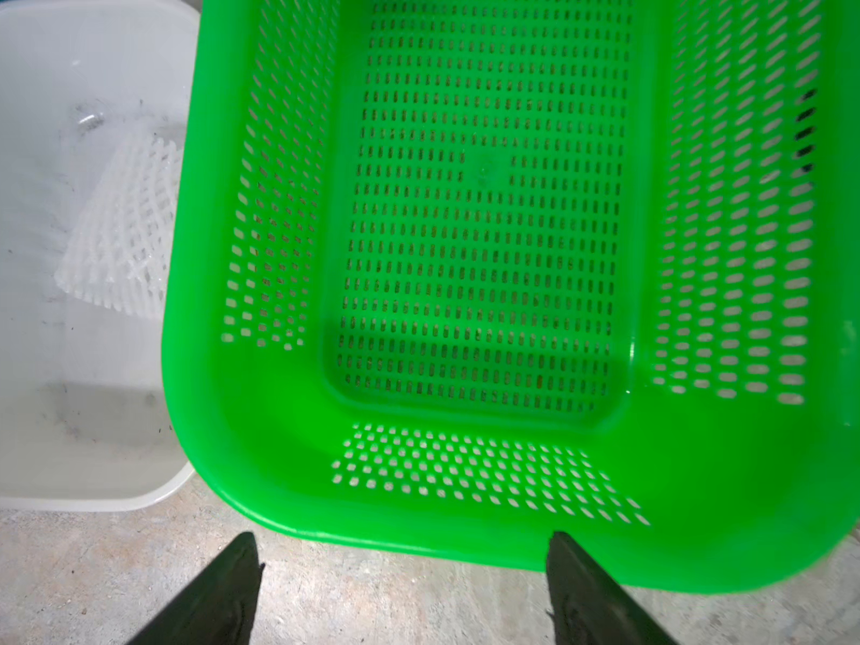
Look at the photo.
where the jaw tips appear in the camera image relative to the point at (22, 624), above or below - above
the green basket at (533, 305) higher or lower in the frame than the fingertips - higher
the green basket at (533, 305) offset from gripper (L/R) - 8.2cm to the right
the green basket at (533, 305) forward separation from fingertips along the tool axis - 14.8cm
